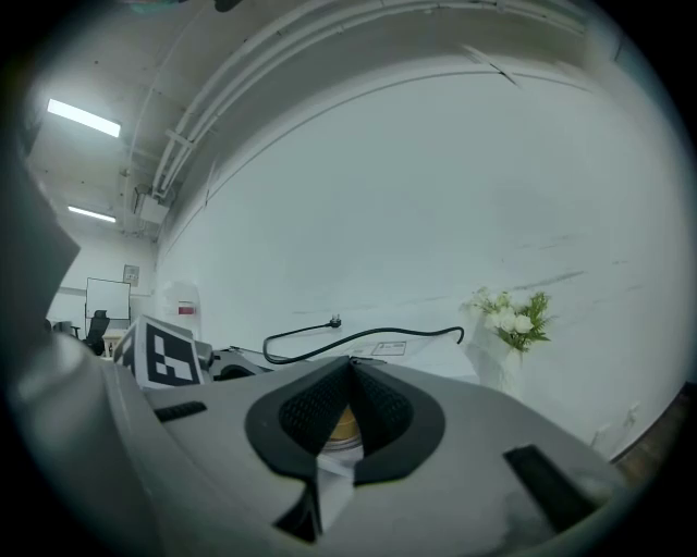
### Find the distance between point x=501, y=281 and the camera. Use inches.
Roughly 14.7 in.

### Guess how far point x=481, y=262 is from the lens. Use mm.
The camera is 405 mm from point x=481, y=262.

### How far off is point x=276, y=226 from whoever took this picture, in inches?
Roughly 31.3 in from the viewpoint.

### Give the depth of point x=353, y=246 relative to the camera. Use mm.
Estimated at 588 mm.

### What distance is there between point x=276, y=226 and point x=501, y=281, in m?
~0.960 m

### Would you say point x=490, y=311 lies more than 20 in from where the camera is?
No

